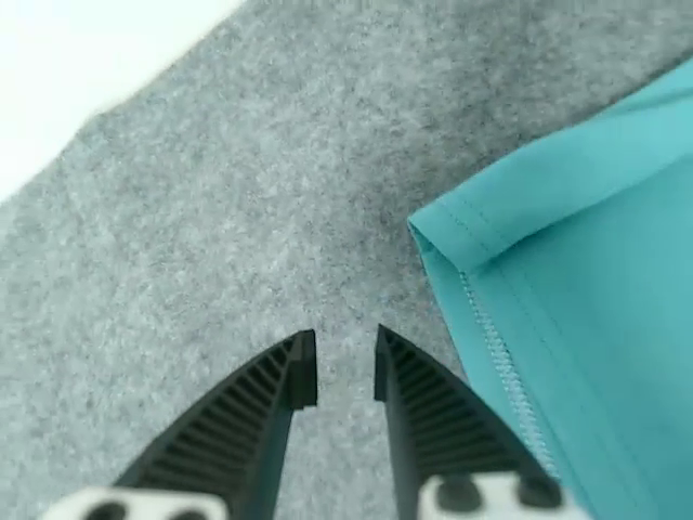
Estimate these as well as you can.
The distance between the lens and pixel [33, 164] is 27.6 centimeters.
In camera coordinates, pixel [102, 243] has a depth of 25.1 centimeters.
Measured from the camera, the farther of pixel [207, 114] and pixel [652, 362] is pixel [207, 114].
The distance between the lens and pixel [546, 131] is 18.6 centimeters.
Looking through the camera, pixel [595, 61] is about 18.3 centimeters away.
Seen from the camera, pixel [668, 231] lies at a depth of 16.6 centimeters.
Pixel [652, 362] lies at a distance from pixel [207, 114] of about 21.5 centimeters.
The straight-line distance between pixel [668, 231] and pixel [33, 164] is 30.9 centimeters.
